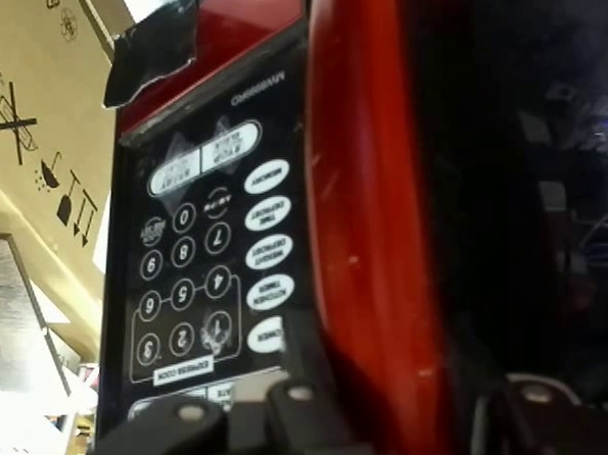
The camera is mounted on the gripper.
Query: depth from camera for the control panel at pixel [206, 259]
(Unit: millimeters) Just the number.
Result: 237
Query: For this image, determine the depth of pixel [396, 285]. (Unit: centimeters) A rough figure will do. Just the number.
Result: 14
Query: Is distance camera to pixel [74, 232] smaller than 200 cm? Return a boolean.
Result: True
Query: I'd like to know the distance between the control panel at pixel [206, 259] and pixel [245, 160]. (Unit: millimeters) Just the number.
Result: 35
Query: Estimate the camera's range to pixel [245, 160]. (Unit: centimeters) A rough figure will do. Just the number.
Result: 25
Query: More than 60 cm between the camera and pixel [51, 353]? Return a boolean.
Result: True
